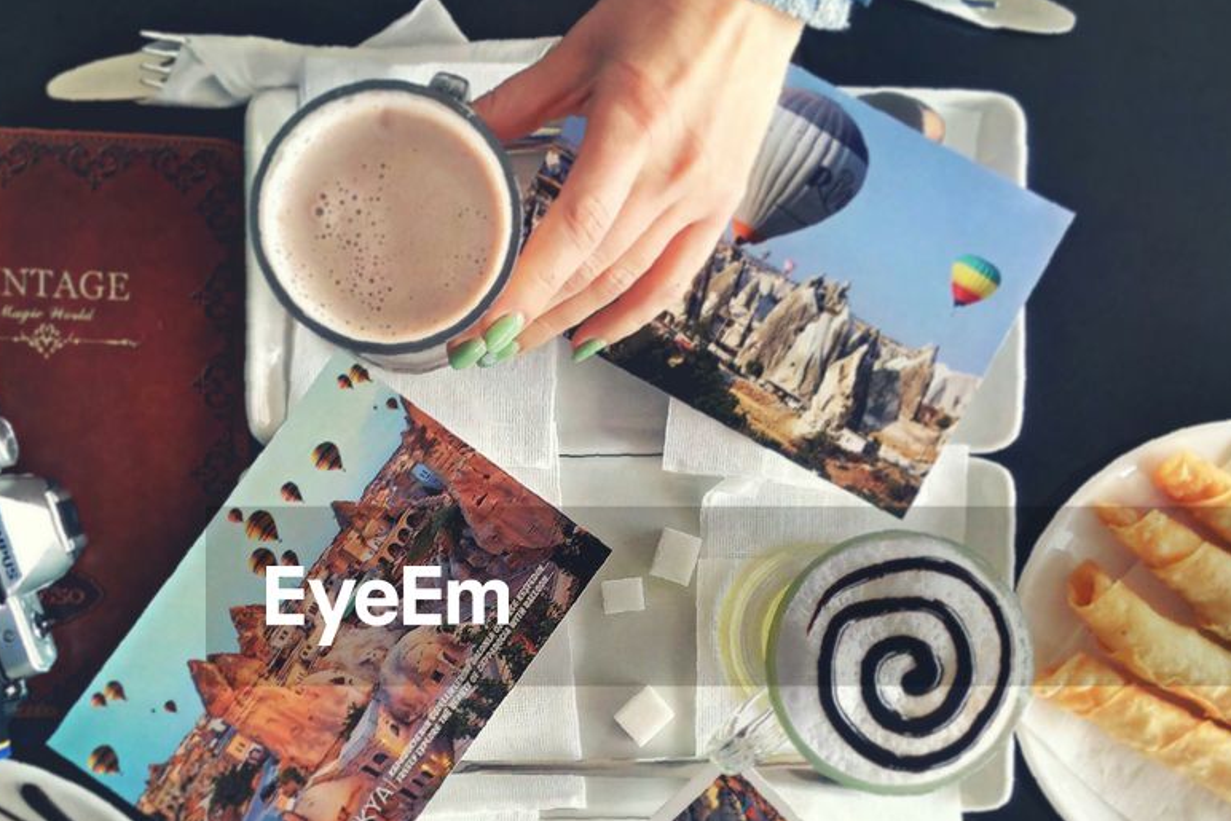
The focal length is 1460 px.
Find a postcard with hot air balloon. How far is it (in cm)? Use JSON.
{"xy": [337, 673], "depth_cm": 44.2}
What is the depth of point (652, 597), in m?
0.444
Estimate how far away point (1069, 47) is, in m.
0.508
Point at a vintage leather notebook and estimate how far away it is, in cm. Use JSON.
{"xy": [82, 329], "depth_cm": 48.7}
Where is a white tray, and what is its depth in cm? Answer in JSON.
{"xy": [965, 131], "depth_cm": 44.9}
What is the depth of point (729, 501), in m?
0.440
